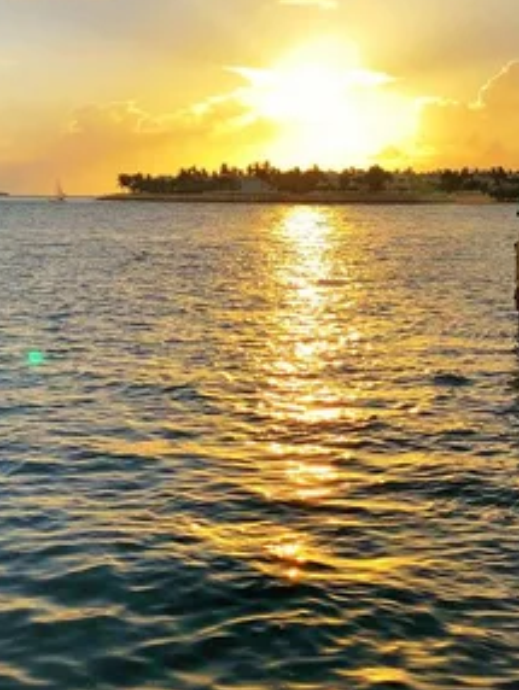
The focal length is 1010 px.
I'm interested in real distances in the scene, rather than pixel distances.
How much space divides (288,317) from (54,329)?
12.7 meters

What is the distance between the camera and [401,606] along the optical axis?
516 inches

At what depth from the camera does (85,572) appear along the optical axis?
13861 mm

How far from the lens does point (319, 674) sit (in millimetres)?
11141

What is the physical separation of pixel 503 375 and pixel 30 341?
16445mm

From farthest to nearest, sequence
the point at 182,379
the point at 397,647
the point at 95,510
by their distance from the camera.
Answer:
the point at 182,379
the point at 95,510
the point at 397,647

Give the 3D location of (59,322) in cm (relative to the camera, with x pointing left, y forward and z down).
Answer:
(853, 4254, -95)

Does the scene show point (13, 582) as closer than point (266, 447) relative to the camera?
Yes

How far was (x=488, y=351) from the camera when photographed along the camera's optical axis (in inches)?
1434

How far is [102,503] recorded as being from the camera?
56.4ft

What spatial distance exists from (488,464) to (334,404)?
6510 millimetres

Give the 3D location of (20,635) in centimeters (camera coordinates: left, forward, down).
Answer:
(277, 1178, 336)

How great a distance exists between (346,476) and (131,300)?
35.2 meters

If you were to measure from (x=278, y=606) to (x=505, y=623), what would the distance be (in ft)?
8.78

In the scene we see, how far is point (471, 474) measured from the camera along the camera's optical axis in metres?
20.0

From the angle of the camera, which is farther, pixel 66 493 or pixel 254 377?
pixel 254 377

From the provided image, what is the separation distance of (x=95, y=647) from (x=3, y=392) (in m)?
16.2

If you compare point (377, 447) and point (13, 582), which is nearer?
point (13, 582)

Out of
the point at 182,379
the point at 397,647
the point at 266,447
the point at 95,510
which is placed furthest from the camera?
the point at 182,379

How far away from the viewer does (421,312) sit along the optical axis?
49.8m

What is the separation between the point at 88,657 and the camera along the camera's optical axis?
11.3 meters

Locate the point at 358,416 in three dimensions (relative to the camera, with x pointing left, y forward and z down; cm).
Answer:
(-237, 2537, 171)

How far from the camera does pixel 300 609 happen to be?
1287 cm
